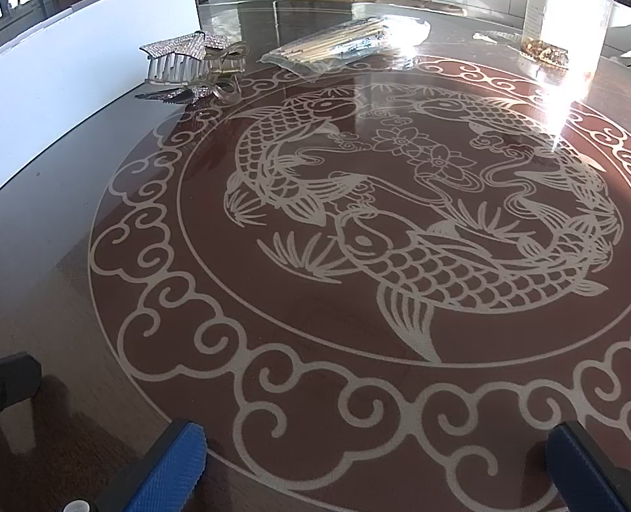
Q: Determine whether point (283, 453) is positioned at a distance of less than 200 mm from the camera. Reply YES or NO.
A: YES
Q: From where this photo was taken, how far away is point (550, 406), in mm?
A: 105
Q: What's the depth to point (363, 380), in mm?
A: 121
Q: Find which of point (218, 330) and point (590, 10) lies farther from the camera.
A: point (590, 10)
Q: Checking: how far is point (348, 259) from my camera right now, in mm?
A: 157
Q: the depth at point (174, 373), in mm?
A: 131
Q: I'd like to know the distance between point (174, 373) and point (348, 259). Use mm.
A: 78
